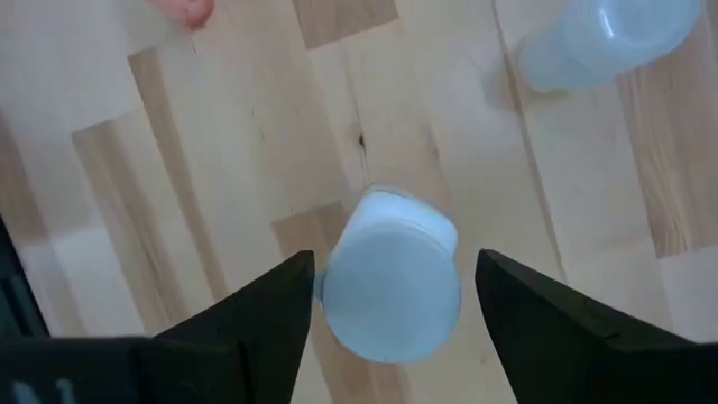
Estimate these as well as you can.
If this image were projected onto a thin translucent screen, which side of the pale bottle at <594, 45> would the white cap at <392, 275> seem to be on, left or right, to someone standing beside the projector?
[A] right [B] left
=> [B]
Sorting the white cap at <392, 275> and the pale bottle at <594, 45> by pixel row counted from the top, smallest first, which ends up first in the list: the white cap at <392, 275> or the pale bottle at <594, 45>?
[A] the pale bottle [B] the white cap
=> [A]
From the camera, which is not to the left of the other, the pale bottle at <594, 45> or the white cap at <392, 275>?
[A] the pale bottle [B] the white cap
=> [A]
In a top-to-bottom list of what's in the photo, would the pale bottle at <594, 45> be placed ahead of the white cap at <392, 275>?
[A] no [B] yes
=> [B]
